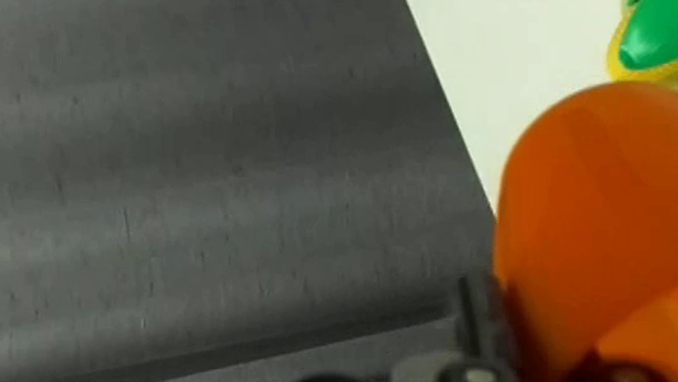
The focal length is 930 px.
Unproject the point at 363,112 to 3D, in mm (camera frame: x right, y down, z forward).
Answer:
(31, -101, 1207)

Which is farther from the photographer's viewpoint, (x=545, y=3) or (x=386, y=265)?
(x=386, y=265)

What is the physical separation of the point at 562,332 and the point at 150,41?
1.108 m

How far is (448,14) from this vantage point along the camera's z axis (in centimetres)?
76.7

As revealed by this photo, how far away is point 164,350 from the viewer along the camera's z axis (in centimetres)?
106.2

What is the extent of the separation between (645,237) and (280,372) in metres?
0.976

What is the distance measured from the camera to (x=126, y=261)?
109.2cm

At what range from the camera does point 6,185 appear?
1102mm

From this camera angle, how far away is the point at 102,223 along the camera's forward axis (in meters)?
1.104

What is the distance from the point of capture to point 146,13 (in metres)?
1.208

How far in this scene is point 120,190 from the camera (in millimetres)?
1121

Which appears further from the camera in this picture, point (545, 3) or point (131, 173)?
point (131, 173)

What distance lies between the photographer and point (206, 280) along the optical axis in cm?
109.9

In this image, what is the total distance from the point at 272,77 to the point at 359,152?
148mm

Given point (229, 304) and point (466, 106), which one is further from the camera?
point (229, 304)

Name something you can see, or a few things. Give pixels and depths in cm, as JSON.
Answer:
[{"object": "cup", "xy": [655, 191], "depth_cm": 14.2}]

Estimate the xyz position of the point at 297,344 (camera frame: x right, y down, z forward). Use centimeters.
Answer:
(-5.0, 18.1, 109.2)

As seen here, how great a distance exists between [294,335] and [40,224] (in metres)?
0.326
